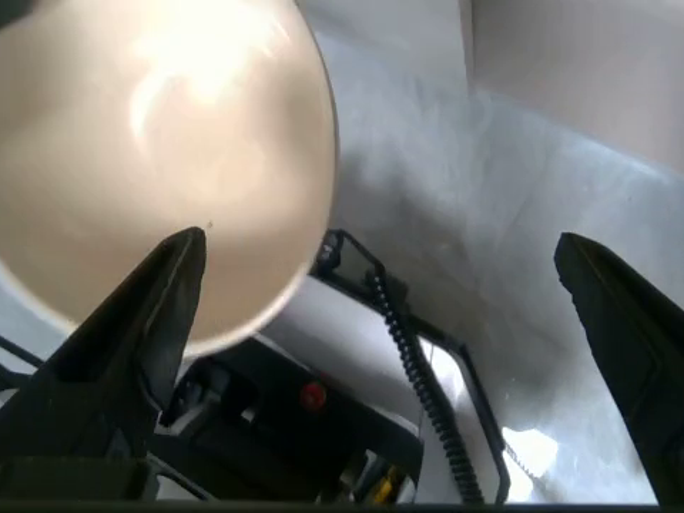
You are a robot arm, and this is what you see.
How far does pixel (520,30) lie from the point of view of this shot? The camera is 56.6cm from pixel (520,30).
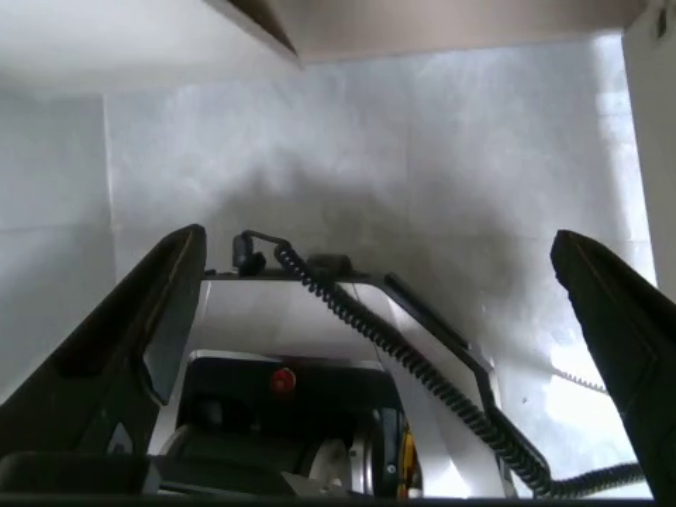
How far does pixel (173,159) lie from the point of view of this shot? The camera is 83.0cm from pixel (173,159).
